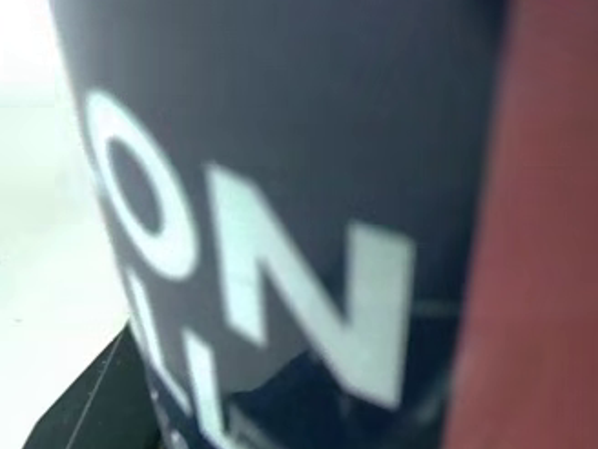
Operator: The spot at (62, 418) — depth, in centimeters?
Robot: 7 cm
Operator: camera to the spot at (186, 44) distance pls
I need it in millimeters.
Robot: 48 mm
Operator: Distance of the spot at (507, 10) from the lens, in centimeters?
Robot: 4 cm
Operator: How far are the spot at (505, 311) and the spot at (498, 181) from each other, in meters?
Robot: 0.01 m
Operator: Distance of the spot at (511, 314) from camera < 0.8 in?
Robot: nope
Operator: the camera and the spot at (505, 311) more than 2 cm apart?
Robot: yep
